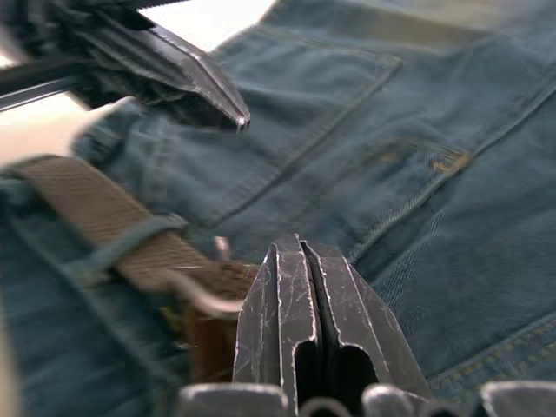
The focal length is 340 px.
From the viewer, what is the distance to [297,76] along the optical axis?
9.55 inches

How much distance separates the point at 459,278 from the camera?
0.132 meters

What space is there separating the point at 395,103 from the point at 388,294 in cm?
12.4

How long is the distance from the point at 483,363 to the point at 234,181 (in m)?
0.134

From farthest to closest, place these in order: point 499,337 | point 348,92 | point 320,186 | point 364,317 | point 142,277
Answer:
point 348,92, point 320,186, point 142,277, point 499,337, point 364,317

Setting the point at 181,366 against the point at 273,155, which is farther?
the point at 273,155

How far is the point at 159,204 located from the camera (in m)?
0.182

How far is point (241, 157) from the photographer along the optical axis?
19.7 centimetres

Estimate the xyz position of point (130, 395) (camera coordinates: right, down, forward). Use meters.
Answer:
(-0.055, 0.069, 0.125)

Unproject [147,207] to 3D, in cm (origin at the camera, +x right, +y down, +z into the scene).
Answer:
(-7.1, -0.1, 18.4)

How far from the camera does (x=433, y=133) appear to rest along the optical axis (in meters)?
0.180

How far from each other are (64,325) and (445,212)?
17.3 centimetres

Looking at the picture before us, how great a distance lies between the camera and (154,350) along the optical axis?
0.434ft

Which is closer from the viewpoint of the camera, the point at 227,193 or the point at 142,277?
the point at 142,277

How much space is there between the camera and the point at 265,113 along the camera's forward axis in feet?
0.722

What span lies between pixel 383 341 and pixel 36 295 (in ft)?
0.542

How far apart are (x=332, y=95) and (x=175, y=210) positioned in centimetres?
12.4

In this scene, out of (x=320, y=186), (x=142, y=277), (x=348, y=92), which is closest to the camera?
(x=142, y=277)

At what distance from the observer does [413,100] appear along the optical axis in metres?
0.202

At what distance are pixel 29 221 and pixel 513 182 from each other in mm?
240

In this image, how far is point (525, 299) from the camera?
0.404ft

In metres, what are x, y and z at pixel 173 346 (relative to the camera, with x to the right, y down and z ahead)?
(-0.042, 0.054, 0.134)

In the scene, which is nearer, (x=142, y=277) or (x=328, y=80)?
(x=142, y=277)
